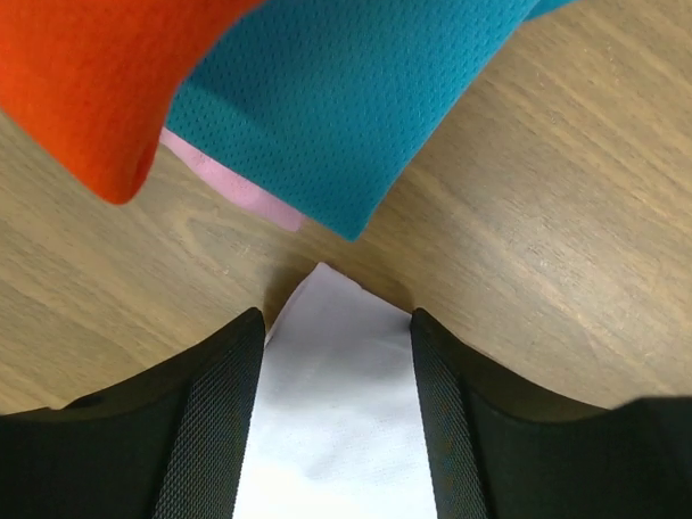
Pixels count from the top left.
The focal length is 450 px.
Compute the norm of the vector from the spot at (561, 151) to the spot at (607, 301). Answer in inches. 2 in.
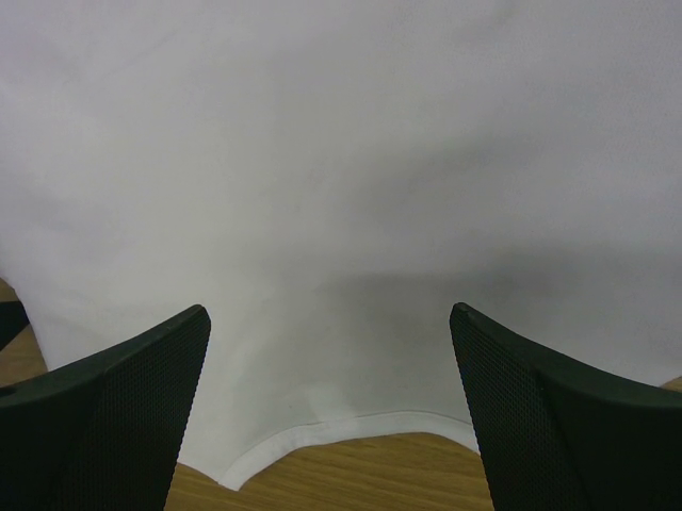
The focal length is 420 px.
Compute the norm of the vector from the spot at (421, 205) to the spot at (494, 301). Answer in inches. 2 in.
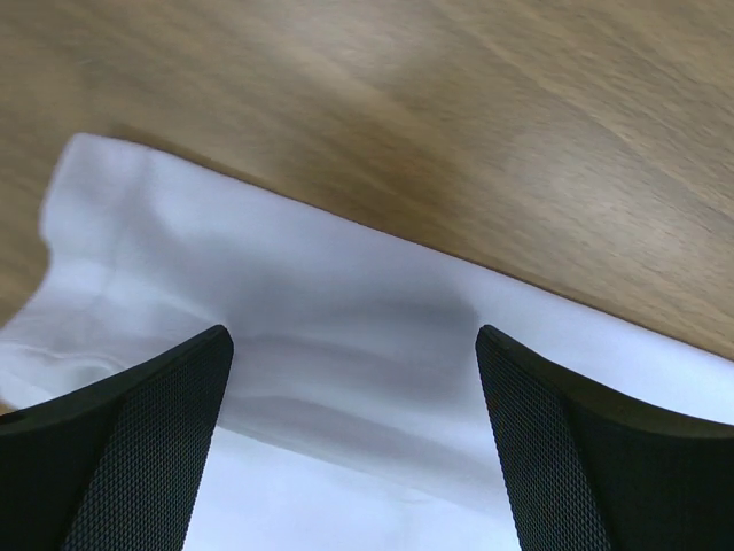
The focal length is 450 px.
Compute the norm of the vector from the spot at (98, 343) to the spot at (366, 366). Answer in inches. 4 in.
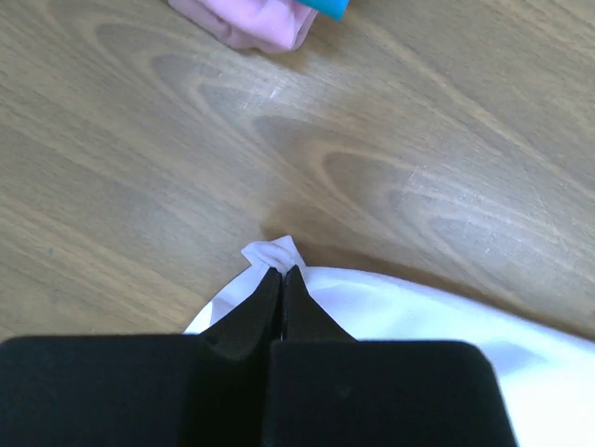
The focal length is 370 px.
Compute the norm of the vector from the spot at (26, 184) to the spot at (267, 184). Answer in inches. 5 in.
